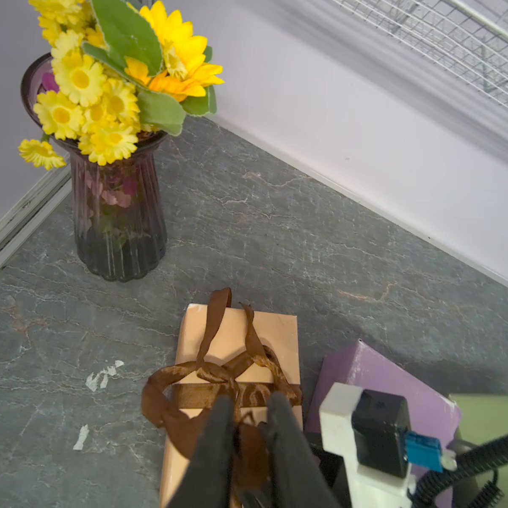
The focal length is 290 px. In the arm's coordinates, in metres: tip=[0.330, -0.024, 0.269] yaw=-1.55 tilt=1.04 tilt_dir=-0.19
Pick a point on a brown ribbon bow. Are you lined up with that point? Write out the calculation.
Brown ribbon bow: pixel (162, 411)
Going straight down, the gripper lands at: (173, 423)
Error right in the picture ≈ -0.011 m
Error up in the picture ≈ 0.008 m
Picture right, in the arm's axes = (cos(yaw), sin(yaw)) = (cos(-1.55), sin(-1.55)) = (0.021, -1.000)
Picture up, in the arm's axes = (-sin(yaw), cos(yaw)) = (1.000, 0.021)
Move = error right × picture right + error up × picture up = -0.011 × (0.021, -1.000) + 0.008 × (1.000, 0.021) = (0.008, 0.011) m
Goal = tip + move = (0.330, -0.024) + (0.008, 0.011) = (0.338, -0.013) m
Length of the move = √(0.008² + 0.011²) = 0.014 m
Lined up (within 0.02 m)? 0.014 < 0.02, so yes
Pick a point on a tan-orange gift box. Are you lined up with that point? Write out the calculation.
Tan-orange gift box: pixel (275, 327)
Going straight down, the gripper lands at: (173, 423)
Error right in the picture ≈ 0.101 m
Error up in the picture ≈ 0.088 m
Picture right, in the arm's axes = (cos(yaw), sin(yaw)) = (cos(-1.55), sin(-1.55)) = (0.021, -1.000)
Picture up, in the arm's axes = (-sin(yaw), cos(yaw)) = (1.000, 0.021)
Move = error right × picture right + error up × picture up = 0.101 × (0.021, -1.000) + 0.088 × (1.000, 0.021) = (0.090, -0.099) m
Goal = tip + move = (0.330, -0.024) + (0.090, -0.099) = (0.420, -0.123) m
Length of the move = √(0.090² + (-0.099)²) = 0.134 m
Lined up (within 0.02 m)? 0.134 ≥ 0.02, so no
